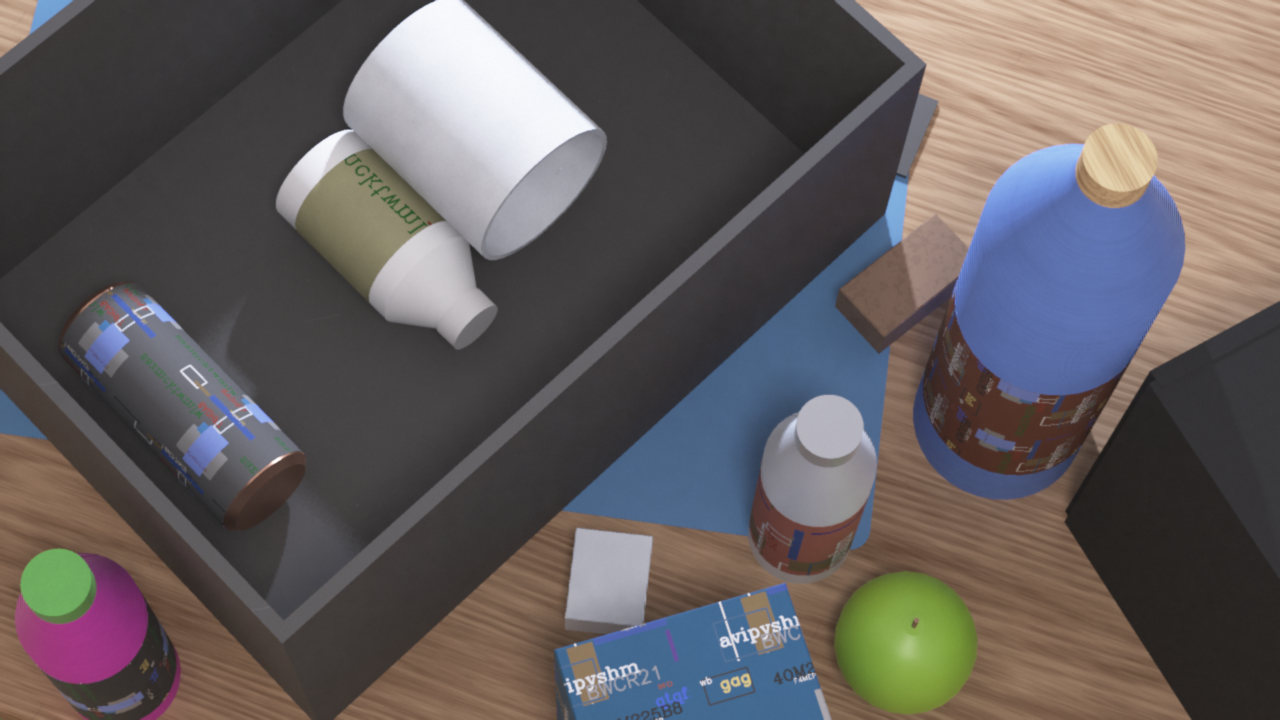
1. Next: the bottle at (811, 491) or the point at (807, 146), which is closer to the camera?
The bottle at (811, 491) is closest.
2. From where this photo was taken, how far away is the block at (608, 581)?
That's 122.1 cm.
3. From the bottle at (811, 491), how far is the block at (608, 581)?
Close to 14.1 cm.
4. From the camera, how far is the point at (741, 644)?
Estimated at 105.8 cm.
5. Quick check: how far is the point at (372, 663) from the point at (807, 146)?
~36.0 cm
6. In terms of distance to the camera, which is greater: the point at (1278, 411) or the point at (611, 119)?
That's the point at (611, 119).
